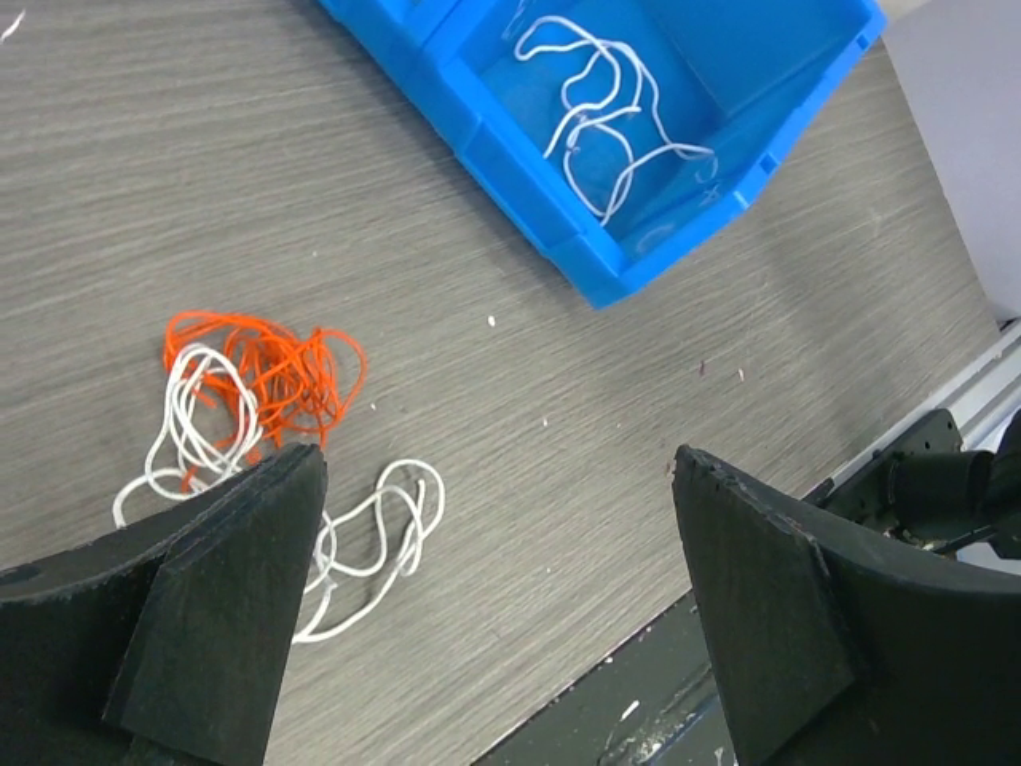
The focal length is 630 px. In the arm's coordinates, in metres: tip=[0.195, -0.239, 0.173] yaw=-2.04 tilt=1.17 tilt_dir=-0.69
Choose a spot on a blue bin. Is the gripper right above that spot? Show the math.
Blue bin: pixel (745, 71)
Spot straight below the gripper: (341, 500)
Gap right in the image ≈ 0.242 m
Gap up in the image ≈ 0.288 m
Image right, in the arm's axes = (cos(yaw), sin(yaw)) = (cos(-2.04), sin(-2.04)) = (-0.452, -0.892)
Image up, in the arm's axes = (-sin(yaw), cos(yaw)) = (0.892, -0.452)
Move = gap right · image right + gap up · image up = 0.242 · (-0.452, -0.892) + 0.288 · (0.892, -0.452) = (0.148, -0.346) m
Target = tip + move = (0.195, -0.239) + (0.148, -0.346) = (0.343, -0.585) m
Distance to move = √(0.148² + (-0.346)²) = 0.376 m
Lined up (within 0.02 m)? 0.376 ≥ 0.02, so no
